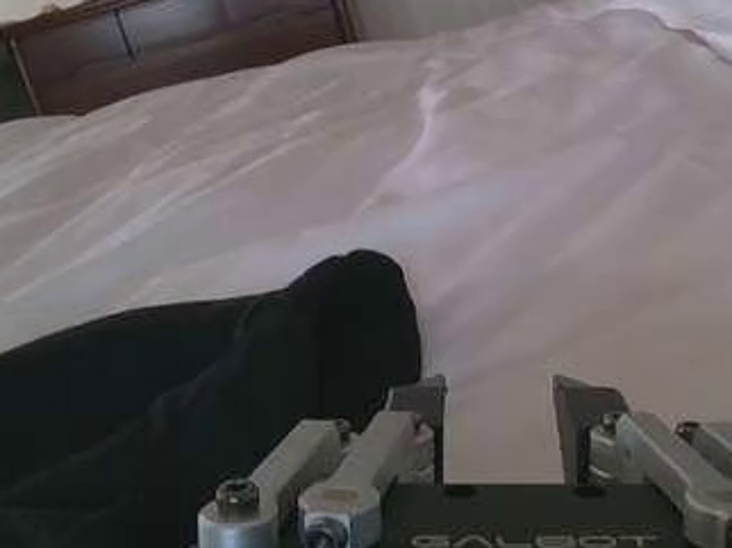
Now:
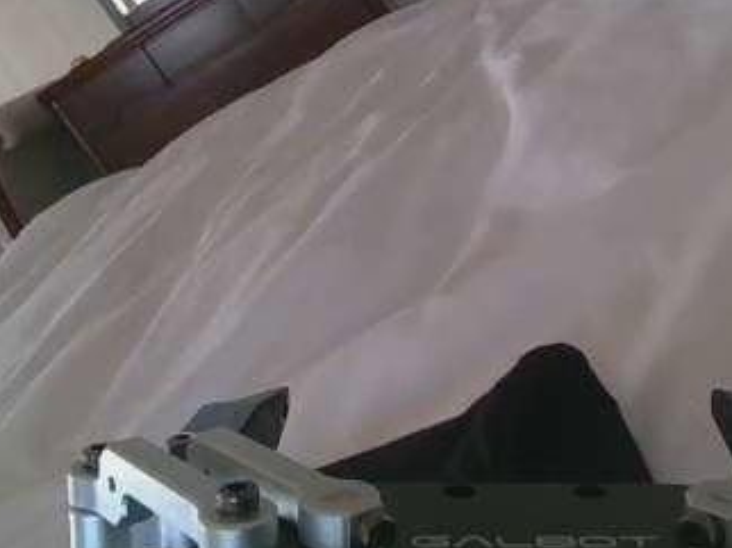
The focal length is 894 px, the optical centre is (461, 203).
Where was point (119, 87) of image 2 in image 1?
[82, 45]
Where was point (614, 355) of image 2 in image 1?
[427, 277]
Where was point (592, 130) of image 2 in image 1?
[478, 150]
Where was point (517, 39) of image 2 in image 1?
[452, 82]
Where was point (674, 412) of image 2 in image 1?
[452, 315]
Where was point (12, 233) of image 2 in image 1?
out of view
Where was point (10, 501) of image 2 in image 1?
out of view
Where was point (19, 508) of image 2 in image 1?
out of view
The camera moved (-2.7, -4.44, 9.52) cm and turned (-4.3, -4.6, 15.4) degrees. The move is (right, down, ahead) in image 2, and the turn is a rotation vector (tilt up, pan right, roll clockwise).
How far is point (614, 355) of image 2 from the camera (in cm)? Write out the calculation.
In image 1: (427, 277)
Lens distortion: small
With the camera's turn undone = (427, 277) rotated by (4.3, 4.6, -15.4) degrees = (510, 207)
Disparity in y = 207 - 355 = -148 px
Pixels from centre = 207 - 203 = 4 px
Depth = (focal length * move down - pixels from centre * move ahead) / disparity = (894 * (-4.44) - 4 * 9.52) / (-148) = (-3969.36 - 38.08) / (-148) = -4007.44 / (-148) = 27.1 cm
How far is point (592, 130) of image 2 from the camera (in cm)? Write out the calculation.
In image 1: (478, 150)
Lens distortion: small
With the camera's turn undone = (478, 150) rotated by (4.3, 4.6, -15.4) degrees = (526, 70)
Disparity in x = 526 - 592 = -66 px
Pixels from centre = 526 - 461 = 65 px
Depth = (focal length * move right - pixels from centre * move ahead) / disparity = (894 * (-2.7) - 65 * 9.52) / (-66) = (-2413.8 - 618.8) / (-66) = -3032.6 / (-66) = 45.9 cm
